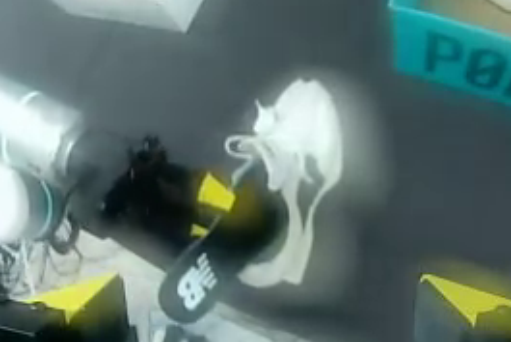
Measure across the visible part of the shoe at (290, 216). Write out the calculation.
Actual span ≈ 25.7 cm
Opposite edges: (279, 95), (297, 283)
Apparent span = √((297 − 279)² + (283 − 95)²) = 189 px
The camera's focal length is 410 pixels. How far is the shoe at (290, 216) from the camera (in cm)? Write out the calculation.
Depth = focal length × actual span / apparent span = 410 × 25.7 / 189 = 55.8 cm
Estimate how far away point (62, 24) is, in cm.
85.8
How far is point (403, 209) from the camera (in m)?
0.52
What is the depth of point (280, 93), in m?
0.63
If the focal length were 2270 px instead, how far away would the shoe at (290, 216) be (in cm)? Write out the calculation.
Depth = focal length × actual span / apparent span = 2270 × 25.7 / 189 = 308.7 cm
